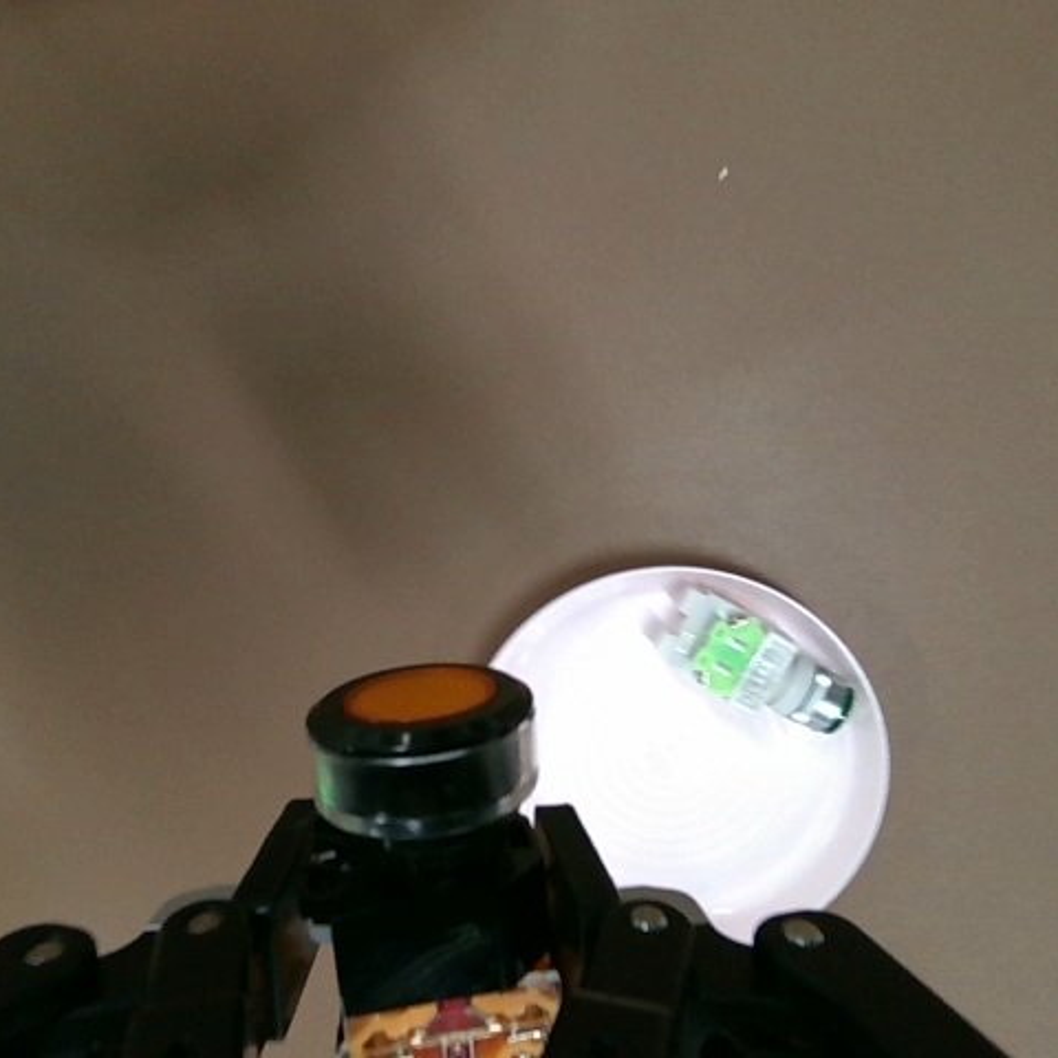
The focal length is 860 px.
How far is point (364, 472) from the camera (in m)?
0.389
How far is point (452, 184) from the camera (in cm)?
36.7
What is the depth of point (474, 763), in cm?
12.6
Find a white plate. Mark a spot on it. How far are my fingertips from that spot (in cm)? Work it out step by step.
Where the fingertips would meet: at (433, 843), depth: about 16.4 cm
White plate: at (708, 799), depth: about 39.3 cm
Ahead = object depth - fingertip depth = 39.3 - 16.4 = 22.9 cm
Right of the fingertips: about 11.2 cm
Down from the fingertips: about 6.4 cm
Distance = sqrt(ahead^2 + right^2 + down^2) = sqrt(22.9^2 + 11.2^2 + 6.4^2) = 26.3 cm
